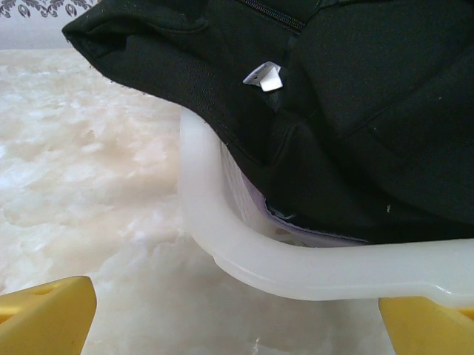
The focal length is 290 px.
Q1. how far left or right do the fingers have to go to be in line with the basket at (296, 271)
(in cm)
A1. right: 1.3 centimeters

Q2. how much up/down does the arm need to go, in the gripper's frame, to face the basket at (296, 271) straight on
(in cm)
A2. up: 2.3 centimeters

